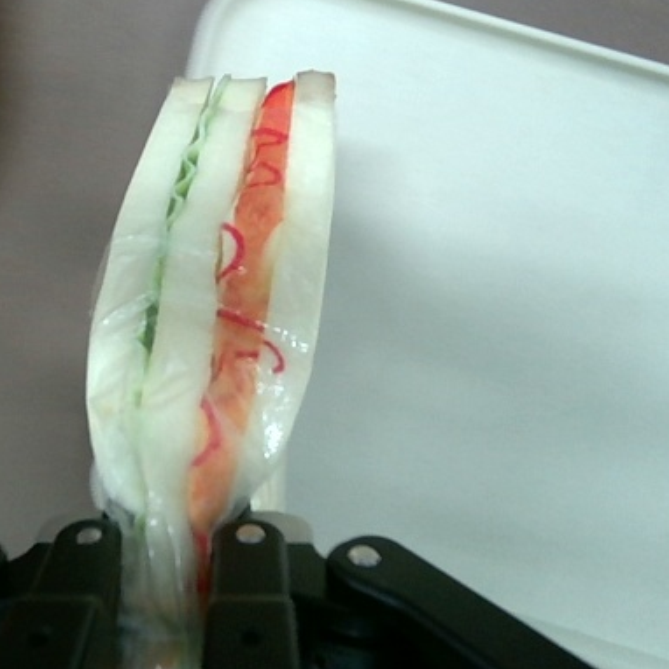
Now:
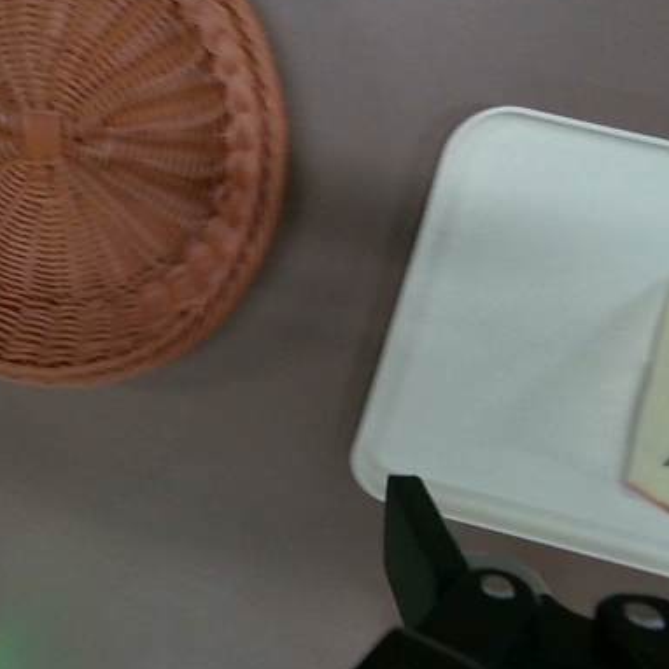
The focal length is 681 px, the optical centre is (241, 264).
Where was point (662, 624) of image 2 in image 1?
on the gripper
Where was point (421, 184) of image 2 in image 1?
hidden
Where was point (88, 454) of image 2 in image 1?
out of view
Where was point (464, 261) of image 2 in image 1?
hidden
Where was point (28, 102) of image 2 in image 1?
out of view
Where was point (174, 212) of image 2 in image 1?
out of view
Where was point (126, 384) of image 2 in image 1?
out of view
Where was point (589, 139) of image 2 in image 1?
[407, 16]
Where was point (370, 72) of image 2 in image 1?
out of view
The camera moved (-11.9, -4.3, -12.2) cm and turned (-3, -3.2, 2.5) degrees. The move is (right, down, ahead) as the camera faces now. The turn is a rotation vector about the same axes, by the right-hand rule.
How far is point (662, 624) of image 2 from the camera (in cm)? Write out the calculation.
Same point in image 1: it moves with the camera, so can't triangulate
Estimated depth: about 9.2 cm
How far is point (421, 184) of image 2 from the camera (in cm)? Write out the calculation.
Same point in image 1: hidden, so can't triangulate
Estimated depth: about 39.8 cm
